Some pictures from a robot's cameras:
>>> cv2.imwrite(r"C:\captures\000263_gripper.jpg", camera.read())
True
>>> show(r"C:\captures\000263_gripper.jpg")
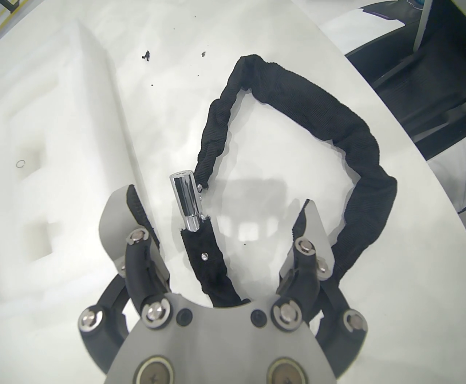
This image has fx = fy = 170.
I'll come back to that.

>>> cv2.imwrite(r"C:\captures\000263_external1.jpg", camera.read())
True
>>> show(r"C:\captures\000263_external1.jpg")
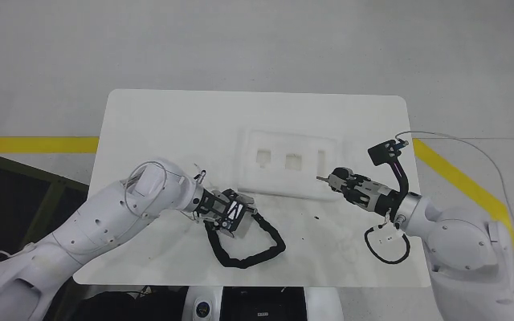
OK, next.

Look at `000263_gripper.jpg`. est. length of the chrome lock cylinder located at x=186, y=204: 48 millimetres.
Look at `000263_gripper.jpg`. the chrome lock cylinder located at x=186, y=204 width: 18 millimetres.
